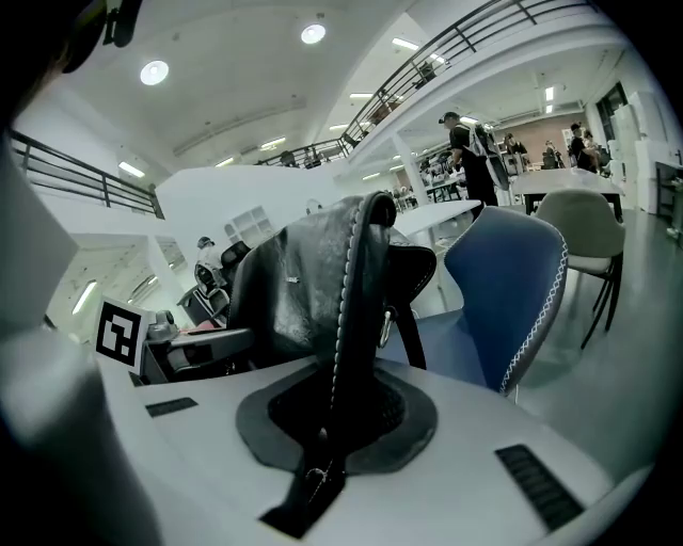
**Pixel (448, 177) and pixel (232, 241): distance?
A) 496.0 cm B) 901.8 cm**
A

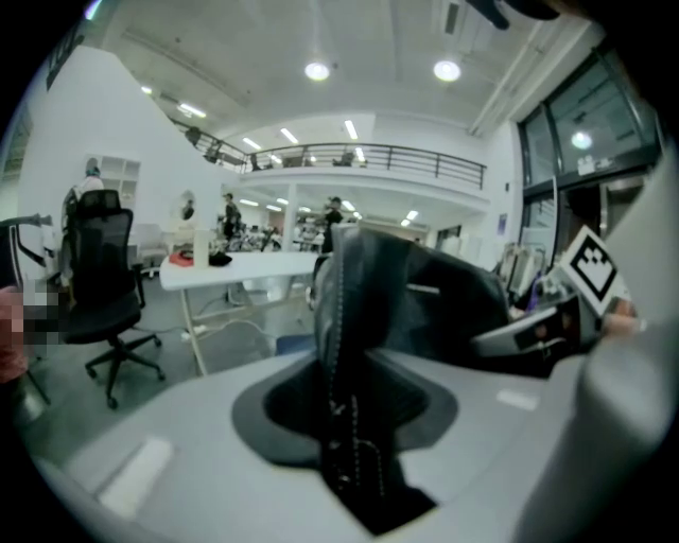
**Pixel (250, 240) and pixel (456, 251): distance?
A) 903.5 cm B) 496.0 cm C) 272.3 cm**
B

